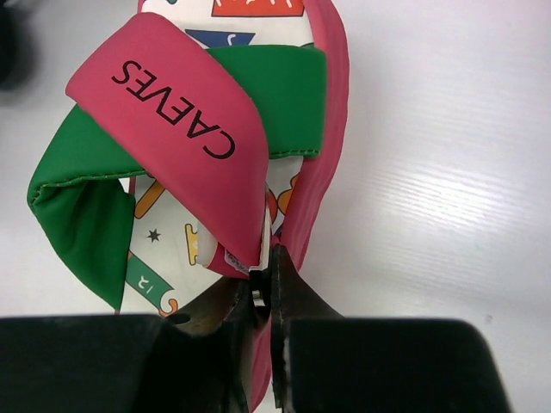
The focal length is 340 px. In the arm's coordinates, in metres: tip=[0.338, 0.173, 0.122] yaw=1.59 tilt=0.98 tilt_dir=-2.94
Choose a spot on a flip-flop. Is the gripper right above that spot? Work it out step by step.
Flip-flop: at (209, 161)
Spot straight below the gripper: (265, 252)
Offset right in the image ≈ 0.002 m
Offset up in the image ≈ 0.029 m
Image right, in the arm's axes = (cos(yaw), sin(yaw)) = (cos(1.59), sin(1.59)) = (-0.019, 1.000)
Image up, in the arm's axes = (-sin(yaw), cos(yaw)) = (-1.000, -0.019)
Move = offset right × image right + offset up × image up = 0.002 × (-0.019, 1.000) + 0.029 × (-1.000, -0.019) = (-0.029, 0.001) m
New position = tip + move = (0.338, 0.173) + (-0.029, 0.001) = (0.309, 0.174) m
Distance to move = √((-0.029)² + 0.001²) = 0.029 m
Lined up (within 0.02 m)? 0.029 ≥ 0.02, so no
